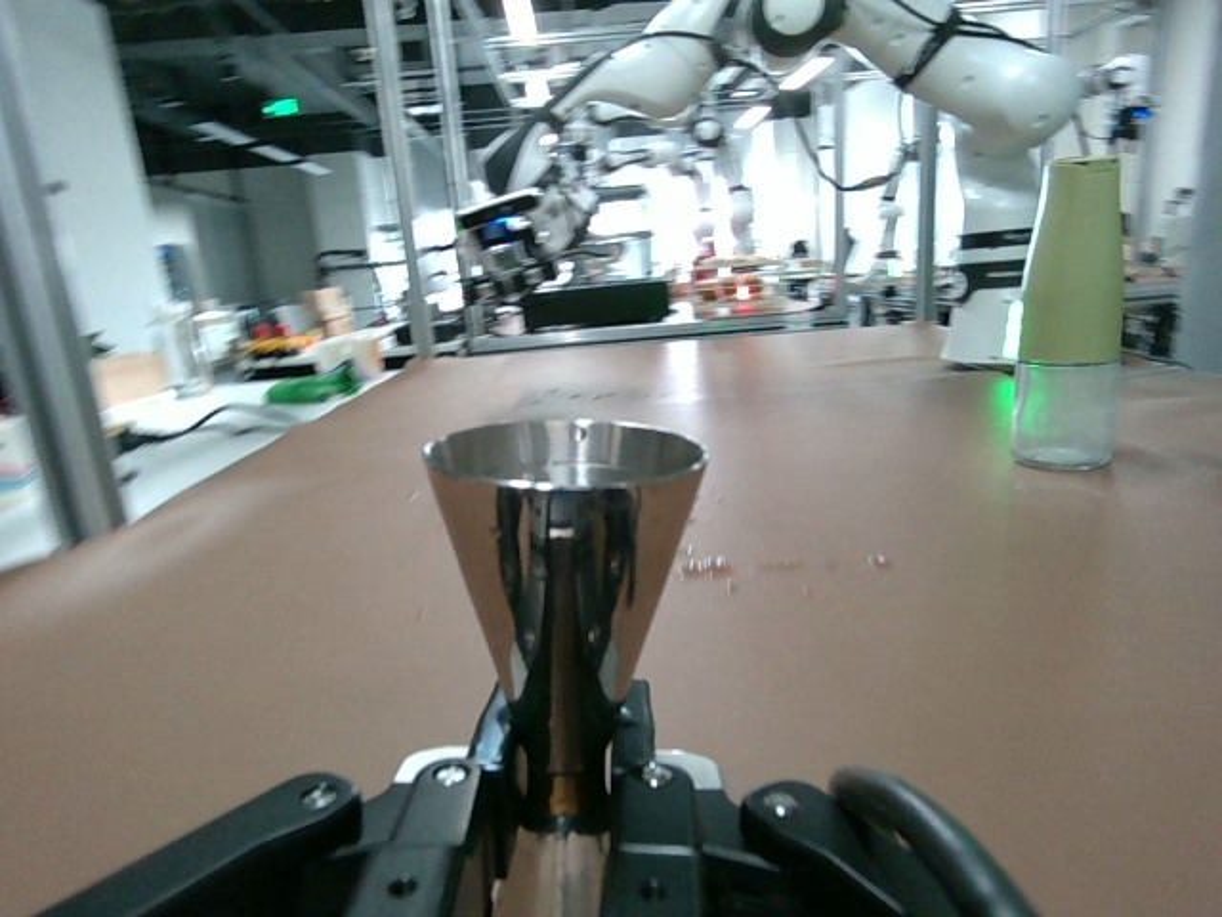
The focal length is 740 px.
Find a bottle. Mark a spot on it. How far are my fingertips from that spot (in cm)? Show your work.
Where the fingertips would meet: at (570, 746), depth ≈ 16.4 cm
Bottle: at (1066, 373), depth ≈ 56.5 cm
Ahead = object depth - fingertip depth = 56.5 - 16.4 = 40.1 cm
Right of the fingertips ≈ 35.6 cm
Down from the fingertips ≈ -13.4 cm
Straight-line distance = √(ahead² + right² + down²) = √(40.1² + 35.6² + (-13.4)²) = 55.3 cm
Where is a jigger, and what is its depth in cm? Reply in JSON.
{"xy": [562, 511], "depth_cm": 11.0}
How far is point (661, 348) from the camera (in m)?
1.629
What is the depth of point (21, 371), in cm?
51.1
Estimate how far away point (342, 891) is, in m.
0.105
